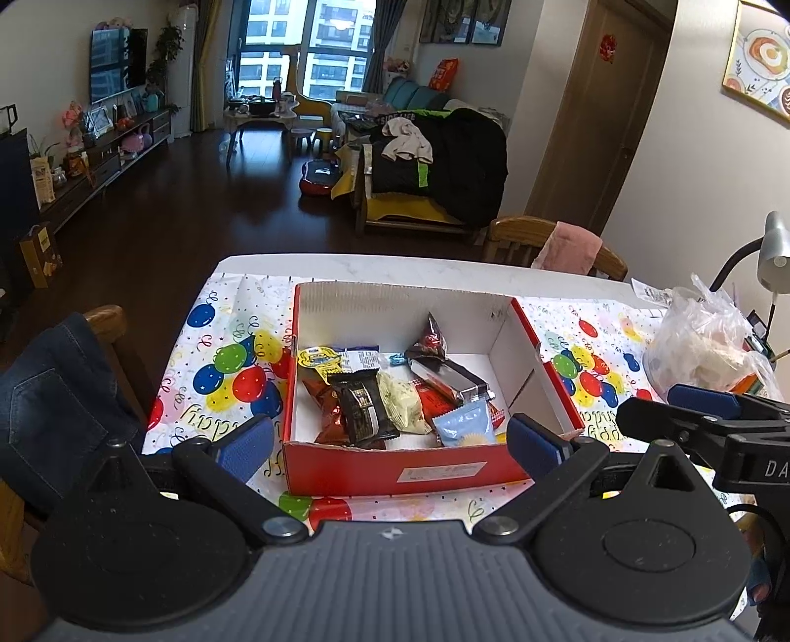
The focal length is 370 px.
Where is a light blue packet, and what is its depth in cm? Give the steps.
Pixel: (467, 425)
Edge pixels: (437, 434), (491, 419)
Size in the image = √((491 − 437)² + (434 − 419)²) = 56 px
Actual size ≈ 6.1 cm
Depth = focal length × actual size / size in the image = 370 × 6.1 / 56 = 40.3 cm
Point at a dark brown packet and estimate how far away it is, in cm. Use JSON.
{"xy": [363, 407], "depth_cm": 34.6}
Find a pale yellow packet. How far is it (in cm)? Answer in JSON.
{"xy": [403, 402], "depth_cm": 37.1}
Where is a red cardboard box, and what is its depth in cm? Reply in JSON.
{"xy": [396, 473], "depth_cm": 30.8}
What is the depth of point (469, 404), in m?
0.39
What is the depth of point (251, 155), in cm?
319.7
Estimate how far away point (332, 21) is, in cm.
342.4
